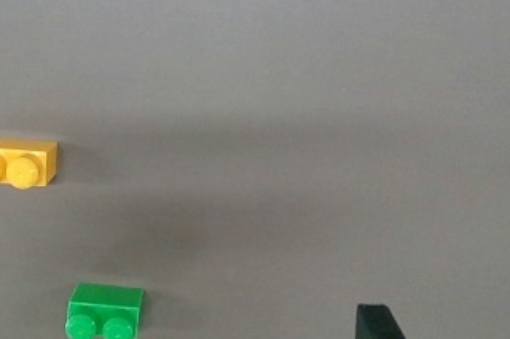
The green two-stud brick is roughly 64 mm across.
